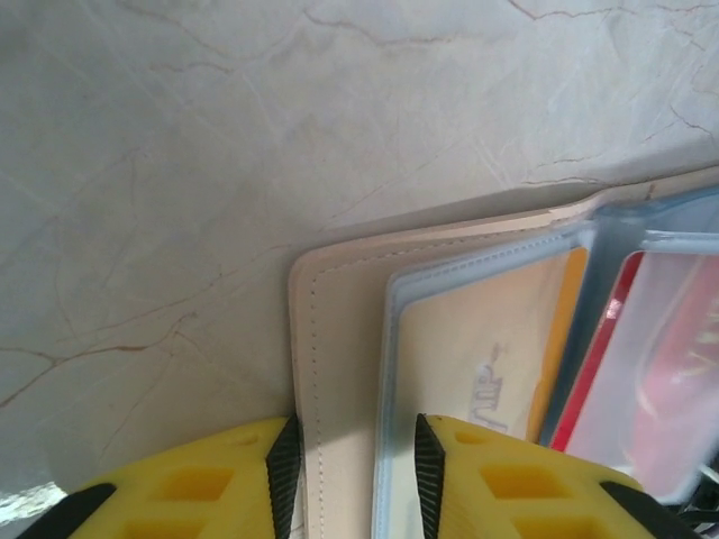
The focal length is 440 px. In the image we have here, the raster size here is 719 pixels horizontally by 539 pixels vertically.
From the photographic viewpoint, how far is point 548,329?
0.109 m

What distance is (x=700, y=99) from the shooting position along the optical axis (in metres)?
0.116

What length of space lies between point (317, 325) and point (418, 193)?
0.031 m

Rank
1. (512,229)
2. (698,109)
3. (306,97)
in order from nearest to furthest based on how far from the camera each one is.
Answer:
(306,97), (512,229), (698,109)

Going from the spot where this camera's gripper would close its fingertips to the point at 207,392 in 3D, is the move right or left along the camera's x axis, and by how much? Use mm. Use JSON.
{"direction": "left", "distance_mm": 27}

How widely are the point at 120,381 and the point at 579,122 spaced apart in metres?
0.104

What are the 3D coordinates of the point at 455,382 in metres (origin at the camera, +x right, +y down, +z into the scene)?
(0.023, 0.025, 0.101)

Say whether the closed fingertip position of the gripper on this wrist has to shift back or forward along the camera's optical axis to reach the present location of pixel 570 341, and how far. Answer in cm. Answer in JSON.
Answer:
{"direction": "forward", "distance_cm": 2.3}

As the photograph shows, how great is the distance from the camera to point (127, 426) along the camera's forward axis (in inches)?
2.87

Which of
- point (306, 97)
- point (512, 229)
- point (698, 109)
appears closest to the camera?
point (306, 97)

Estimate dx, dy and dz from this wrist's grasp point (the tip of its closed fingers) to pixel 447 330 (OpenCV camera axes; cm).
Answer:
(1.9, -2.3, 0.1)

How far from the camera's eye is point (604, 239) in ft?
0.342

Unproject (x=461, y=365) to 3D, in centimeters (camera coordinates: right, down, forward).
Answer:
(2.4, 2.1, 9.9)

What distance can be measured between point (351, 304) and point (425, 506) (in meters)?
0.041

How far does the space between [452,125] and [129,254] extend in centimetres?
5.8

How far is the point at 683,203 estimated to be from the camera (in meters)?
0.115

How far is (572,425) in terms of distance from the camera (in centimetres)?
12.3

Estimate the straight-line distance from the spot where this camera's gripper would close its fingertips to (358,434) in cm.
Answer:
0.5

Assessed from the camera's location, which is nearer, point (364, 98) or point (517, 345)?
point (364, 98)

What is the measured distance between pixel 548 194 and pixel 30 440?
0.358 feet

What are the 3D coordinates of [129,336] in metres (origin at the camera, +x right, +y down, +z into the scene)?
(-0.034, 0.010, 0.067)

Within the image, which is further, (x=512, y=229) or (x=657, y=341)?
(x=657, y=341)

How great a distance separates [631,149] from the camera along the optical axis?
0.110 m

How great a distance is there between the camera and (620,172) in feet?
0.367

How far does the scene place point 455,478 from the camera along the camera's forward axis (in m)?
0.063

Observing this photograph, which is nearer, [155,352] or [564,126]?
[155,352]
